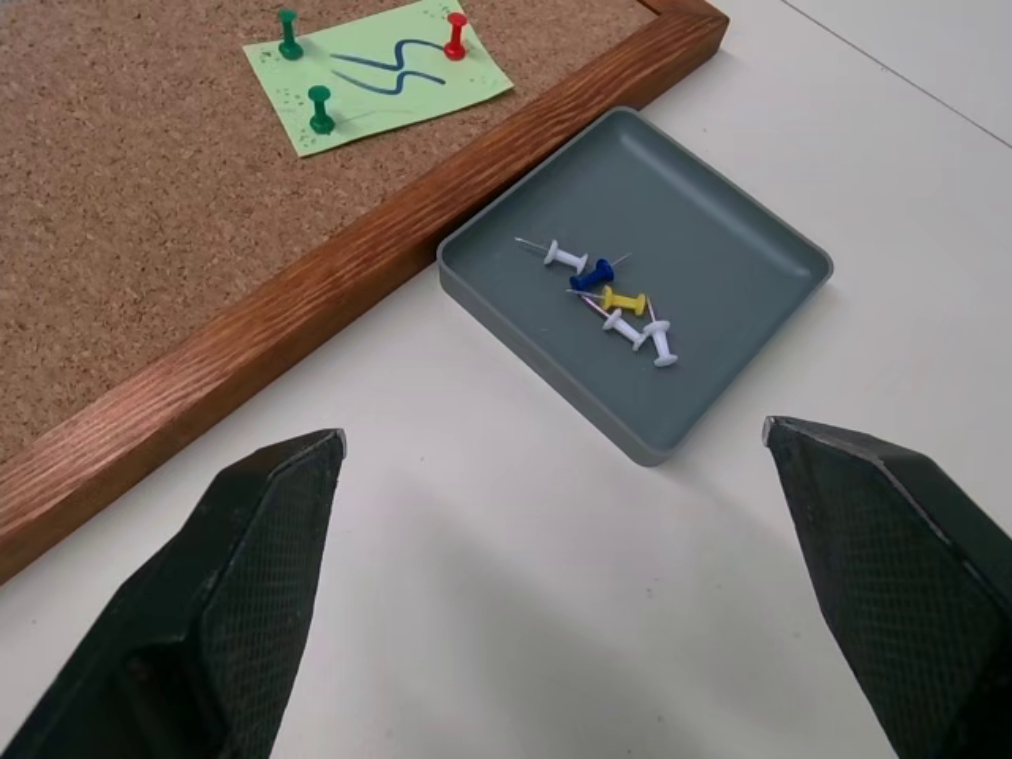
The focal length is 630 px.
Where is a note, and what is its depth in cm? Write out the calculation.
Pixel: (377, 75)
Opposite edges: (271, 103), (480, 40)
Size in the image = √((480 − 271)² + (103 − 40)²) = 218 px
Actual size ≈ 7.6 cm
Depth = focal length × actual size / size in the image = 630 × 7.6 / 218 = 22.0 cm
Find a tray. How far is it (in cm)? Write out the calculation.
Pixel: (743, 237)
Opposite edges: (526, 174), (743, 368)
Size in the image = √((743 − 526)² + (368 − 174)²) = 291 px
Actual size ≈ 8.9 cm
Depth = focal length × actual size / size in the image = 630 × 8.9 / 291 = 19.3 cm
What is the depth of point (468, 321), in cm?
18.3
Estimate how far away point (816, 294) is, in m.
0.199
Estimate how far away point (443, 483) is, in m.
0.163
